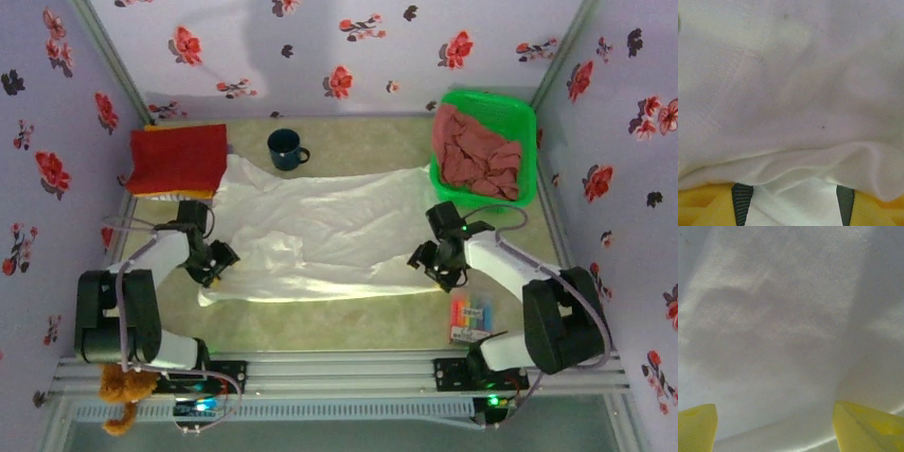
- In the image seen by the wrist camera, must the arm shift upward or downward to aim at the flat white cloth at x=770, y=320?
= up
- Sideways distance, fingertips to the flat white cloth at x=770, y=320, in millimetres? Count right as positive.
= -2
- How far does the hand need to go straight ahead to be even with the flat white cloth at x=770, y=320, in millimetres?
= 17
